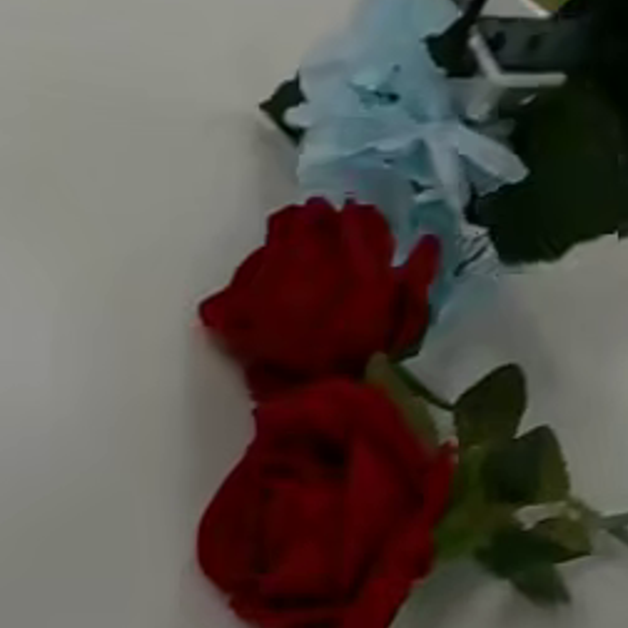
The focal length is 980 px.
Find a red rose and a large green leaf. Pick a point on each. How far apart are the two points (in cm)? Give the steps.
Red rose: at (330, 517), depth ≈ 28.1 cm
Large green leaf: at (581, 168), depth ≈ 43.7 cm
Gap across the image ≈ 15.8 cm
Depth gap = 43.7 − 28.1 = 15.6 cm
Total distance = √(gap across the image² + depth gap²) = √(15.8² + 15.6²) = 22.2 cm
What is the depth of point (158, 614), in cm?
30.8
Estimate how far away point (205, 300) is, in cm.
38.7
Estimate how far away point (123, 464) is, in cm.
33.7
